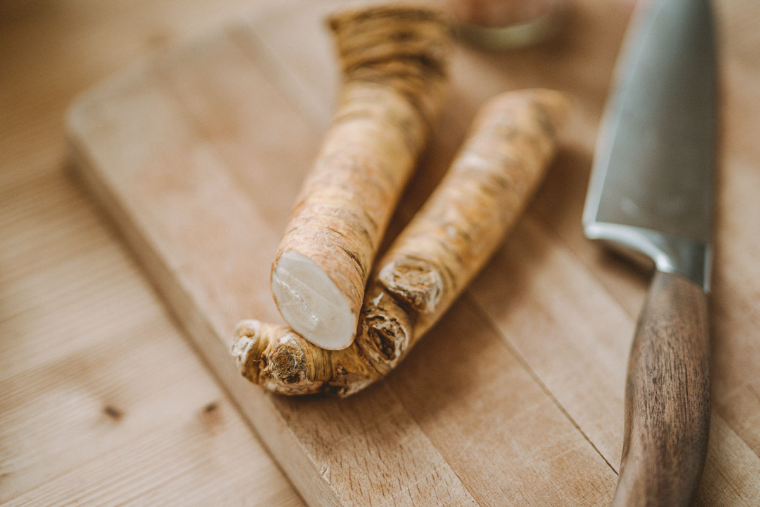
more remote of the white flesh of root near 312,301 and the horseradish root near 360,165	the horseradish root
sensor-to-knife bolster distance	30.0 cm
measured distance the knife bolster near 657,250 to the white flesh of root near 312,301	12.8 cm
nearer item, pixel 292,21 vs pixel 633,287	pixel 633,287
